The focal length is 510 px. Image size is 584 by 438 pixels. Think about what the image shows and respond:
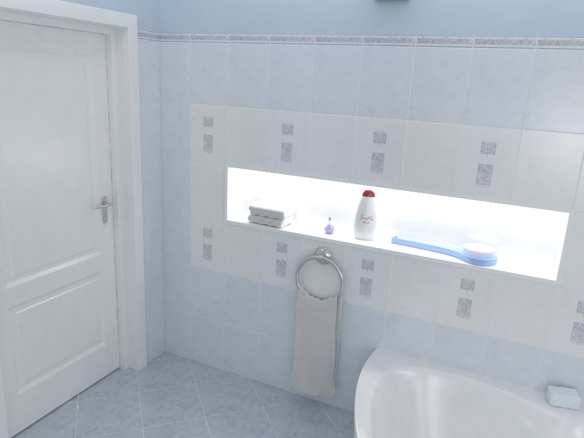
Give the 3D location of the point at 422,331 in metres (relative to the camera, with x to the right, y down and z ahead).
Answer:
(0.68, 0.58, 2.62)

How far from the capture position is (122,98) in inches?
110

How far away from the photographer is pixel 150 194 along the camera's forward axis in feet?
10.0

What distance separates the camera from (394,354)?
2.68 meters

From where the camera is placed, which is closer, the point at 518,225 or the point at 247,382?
the point at 518,225

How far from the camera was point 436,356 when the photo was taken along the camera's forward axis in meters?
2.62

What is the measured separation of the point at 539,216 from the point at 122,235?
227cm

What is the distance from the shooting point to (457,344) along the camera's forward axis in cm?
255

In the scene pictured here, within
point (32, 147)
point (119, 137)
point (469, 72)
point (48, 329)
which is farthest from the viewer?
point (119, 137)

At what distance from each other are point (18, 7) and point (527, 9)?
2.12 m

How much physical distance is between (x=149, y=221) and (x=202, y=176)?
442 mm

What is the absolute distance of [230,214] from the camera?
9.89ft

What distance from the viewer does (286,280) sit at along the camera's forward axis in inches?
115

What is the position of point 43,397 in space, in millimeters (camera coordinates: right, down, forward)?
(-1330, 954, 2708)

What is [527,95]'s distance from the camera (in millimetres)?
2181

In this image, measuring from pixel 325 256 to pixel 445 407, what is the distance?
0.96m

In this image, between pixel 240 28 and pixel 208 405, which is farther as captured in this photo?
pixel 208 405

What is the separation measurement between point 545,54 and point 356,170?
971mm

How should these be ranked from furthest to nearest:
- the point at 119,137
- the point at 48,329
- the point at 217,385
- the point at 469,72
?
the point at 217,385
the point at 119,137
the point at 48,329
the point at 469,72

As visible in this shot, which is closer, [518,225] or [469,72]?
[469,72]

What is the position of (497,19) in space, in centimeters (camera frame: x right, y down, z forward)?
(88, -85, 217)

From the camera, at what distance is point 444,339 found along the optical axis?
2578 mm

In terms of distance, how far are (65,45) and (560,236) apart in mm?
2578
